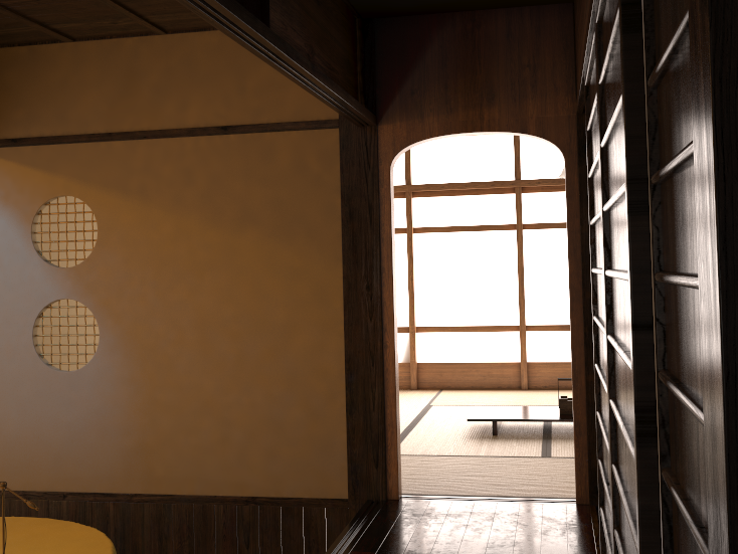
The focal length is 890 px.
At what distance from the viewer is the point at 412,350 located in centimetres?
898

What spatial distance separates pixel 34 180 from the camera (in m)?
5.20

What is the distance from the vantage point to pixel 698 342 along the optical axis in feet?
4.45

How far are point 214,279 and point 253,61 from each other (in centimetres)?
123

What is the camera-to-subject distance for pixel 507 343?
12.9 meters

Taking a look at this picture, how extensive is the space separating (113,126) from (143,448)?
1843mm

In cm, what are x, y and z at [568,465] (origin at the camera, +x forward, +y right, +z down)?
(550, 122, 115)

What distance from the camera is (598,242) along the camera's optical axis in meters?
3.33

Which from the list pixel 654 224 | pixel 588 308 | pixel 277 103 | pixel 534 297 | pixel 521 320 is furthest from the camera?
pixel 534 297

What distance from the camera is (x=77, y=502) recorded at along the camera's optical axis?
5160 millimetres

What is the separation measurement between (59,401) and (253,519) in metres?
1.32

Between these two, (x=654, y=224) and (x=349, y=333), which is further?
(x=349, y=333)

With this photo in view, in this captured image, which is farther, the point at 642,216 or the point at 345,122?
the point at 345,122

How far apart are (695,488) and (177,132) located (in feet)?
13.4

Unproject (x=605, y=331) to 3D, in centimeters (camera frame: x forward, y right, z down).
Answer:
(271, 72, 16)

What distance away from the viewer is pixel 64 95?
5.15 meters

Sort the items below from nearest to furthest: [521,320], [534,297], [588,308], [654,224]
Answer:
[654,224] < [588,308] < [521,320] < [534,297]

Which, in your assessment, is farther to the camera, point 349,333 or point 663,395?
point 349,333

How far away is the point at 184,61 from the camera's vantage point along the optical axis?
16.4 feet

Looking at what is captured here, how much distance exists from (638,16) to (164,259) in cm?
371

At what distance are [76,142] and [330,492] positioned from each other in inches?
96.5

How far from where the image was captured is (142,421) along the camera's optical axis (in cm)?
508

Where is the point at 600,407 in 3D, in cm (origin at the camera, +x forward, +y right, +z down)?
(362, 94, 53)
